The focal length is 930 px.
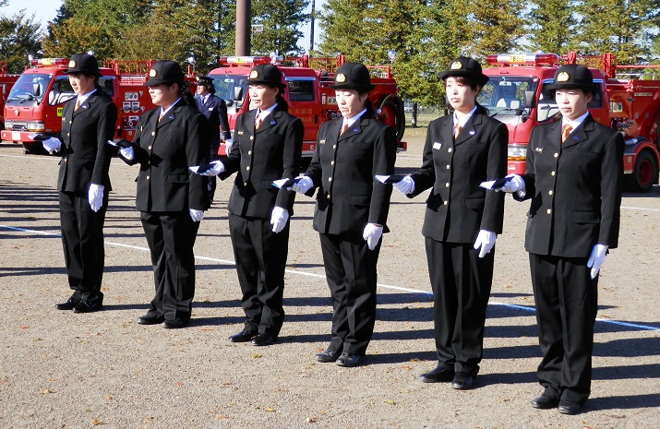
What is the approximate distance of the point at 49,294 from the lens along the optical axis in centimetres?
853

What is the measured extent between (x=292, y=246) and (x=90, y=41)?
42909mm

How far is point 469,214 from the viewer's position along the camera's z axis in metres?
5.91

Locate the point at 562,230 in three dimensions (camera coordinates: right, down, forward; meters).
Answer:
(1.37, 0.09, 5.48)

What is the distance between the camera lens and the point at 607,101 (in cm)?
1870

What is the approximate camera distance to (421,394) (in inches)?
228

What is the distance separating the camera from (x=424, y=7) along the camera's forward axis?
50.5 metres

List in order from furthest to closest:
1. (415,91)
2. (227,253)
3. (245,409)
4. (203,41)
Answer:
(203,41), (415,91), (227,253), (245,409)

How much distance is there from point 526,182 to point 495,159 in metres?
0.27

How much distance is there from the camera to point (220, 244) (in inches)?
458

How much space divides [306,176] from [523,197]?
1.58 metres

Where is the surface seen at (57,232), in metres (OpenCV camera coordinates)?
(-3.69, 0.25, 12.55)

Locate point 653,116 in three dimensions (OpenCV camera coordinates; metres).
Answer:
(7.17, -2.17, 20.58)

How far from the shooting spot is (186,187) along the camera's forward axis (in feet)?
23.9

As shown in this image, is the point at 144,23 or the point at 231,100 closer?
the point at 231,100

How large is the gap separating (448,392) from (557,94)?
1964mm

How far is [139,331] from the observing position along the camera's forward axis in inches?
286

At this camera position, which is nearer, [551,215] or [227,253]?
[551,215]

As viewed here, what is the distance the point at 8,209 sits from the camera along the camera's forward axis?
14852 millimetres

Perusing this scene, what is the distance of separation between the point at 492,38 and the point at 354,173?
137 feet

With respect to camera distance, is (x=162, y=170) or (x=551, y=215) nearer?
(x=551, y=215)

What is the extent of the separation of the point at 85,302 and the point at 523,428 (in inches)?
166

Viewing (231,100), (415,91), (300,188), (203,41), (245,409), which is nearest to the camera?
(245,409)
